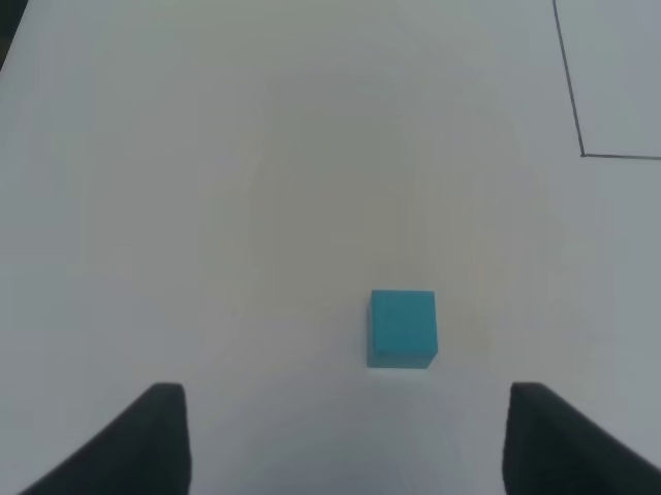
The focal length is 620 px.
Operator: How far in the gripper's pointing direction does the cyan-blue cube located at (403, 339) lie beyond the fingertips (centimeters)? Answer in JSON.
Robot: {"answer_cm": 21.7}
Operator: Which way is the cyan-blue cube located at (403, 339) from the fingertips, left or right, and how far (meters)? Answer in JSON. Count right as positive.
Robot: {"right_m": 0.038}
